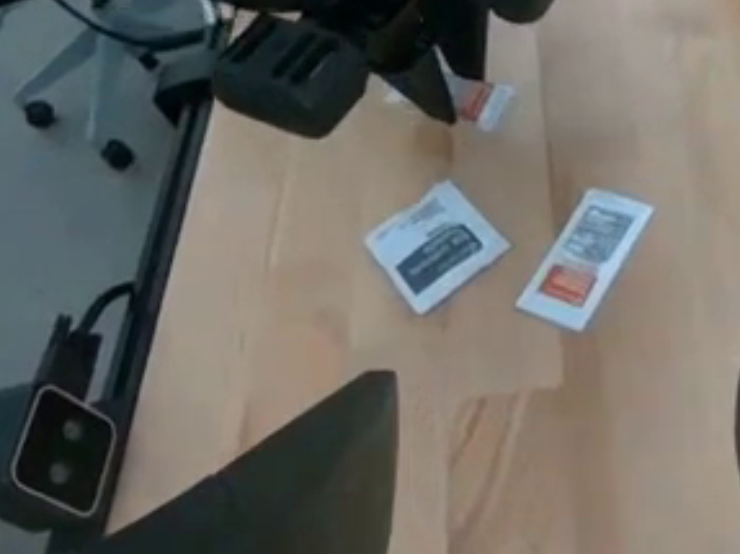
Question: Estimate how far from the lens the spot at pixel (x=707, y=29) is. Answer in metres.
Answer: around 0.38 metres

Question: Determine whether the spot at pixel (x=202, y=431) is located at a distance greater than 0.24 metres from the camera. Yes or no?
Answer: yes

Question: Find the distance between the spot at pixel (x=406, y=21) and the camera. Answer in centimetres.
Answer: around 31 centimetres

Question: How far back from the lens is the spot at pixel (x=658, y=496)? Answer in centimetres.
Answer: around 27 centimetres

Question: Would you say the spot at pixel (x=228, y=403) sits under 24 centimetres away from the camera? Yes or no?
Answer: no

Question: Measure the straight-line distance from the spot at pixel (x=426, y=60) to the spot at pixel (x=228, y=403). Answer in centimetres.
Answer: around 17 centimetres

